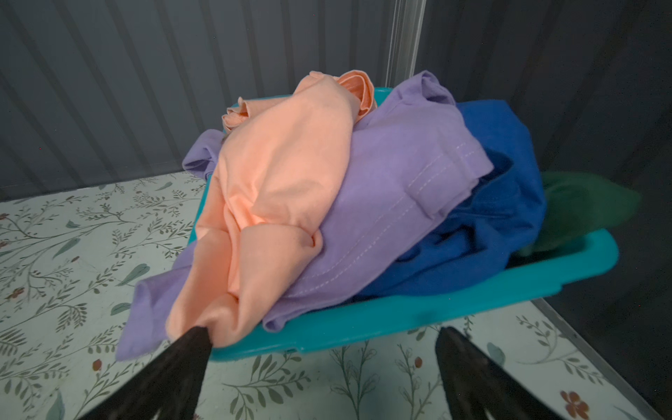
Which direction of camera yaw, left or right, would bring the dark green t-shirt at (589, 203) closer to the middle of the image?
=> right
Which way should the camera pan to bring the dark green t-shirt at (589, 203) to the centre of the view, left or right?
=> right
